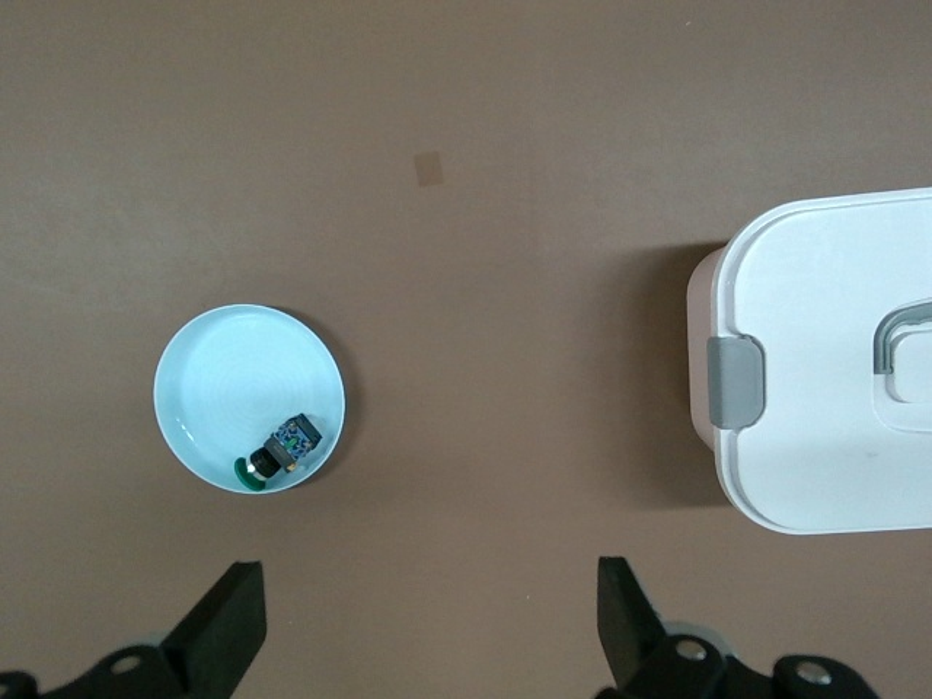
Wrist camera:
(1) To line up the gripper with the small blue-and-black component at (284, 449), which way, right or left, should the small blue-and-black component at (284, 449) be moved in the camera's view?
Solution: Right
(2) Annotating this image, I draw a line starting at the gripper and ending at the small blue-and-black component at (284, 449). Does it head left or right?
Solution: Left
